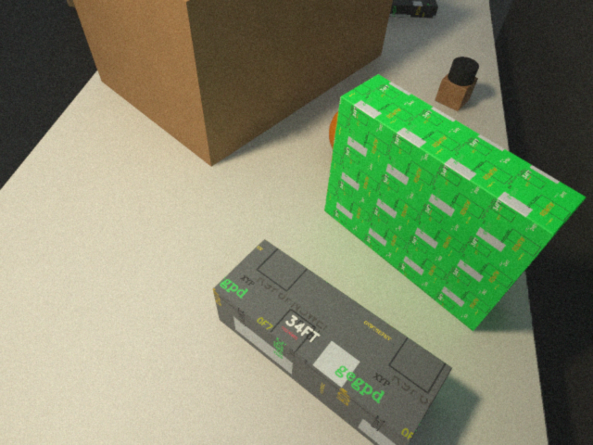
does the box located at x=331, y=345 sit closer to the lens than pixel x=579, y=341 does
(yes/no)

Yes.

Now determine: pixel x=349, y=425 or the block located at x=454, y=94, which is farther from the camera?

The block located at x=454, y=94.

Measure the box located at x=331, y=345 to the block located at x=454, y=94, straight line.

About 18.3 inches.

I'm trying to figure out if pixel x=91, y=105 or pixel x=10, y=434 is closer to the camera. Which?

Pixel x=10, y=434.

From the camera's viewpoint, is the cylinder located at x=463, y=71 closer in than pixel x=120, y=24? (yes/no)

No.

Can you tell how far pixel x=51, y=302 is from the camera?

About 18.5 inches.

